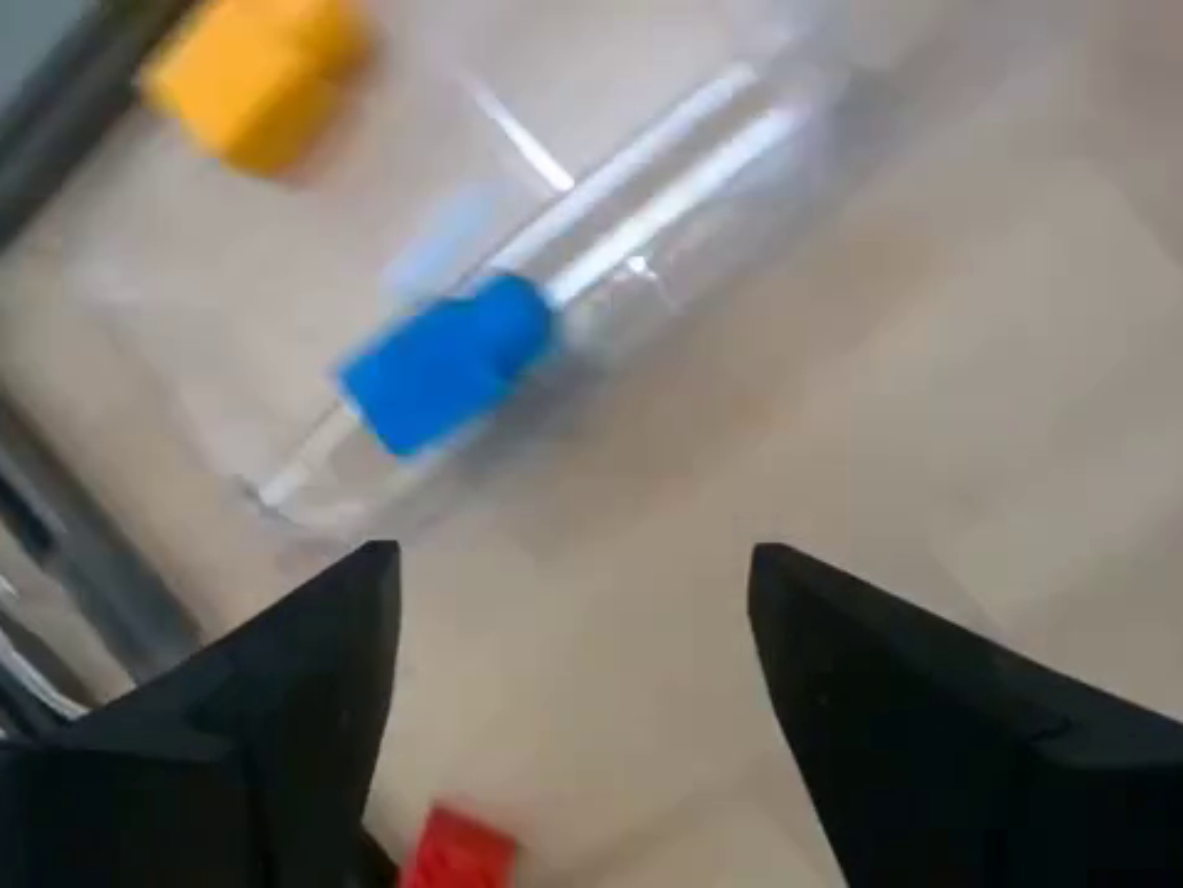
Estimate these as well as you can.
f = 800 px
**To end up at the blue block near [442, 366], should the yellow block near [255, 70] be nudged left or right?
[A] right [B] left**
[A] right

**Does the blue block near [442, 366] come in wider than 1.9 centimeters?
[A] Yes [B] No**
[A] Yes

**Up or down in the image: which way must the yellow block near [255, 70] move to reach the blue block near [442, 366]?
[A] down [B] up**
[A] down

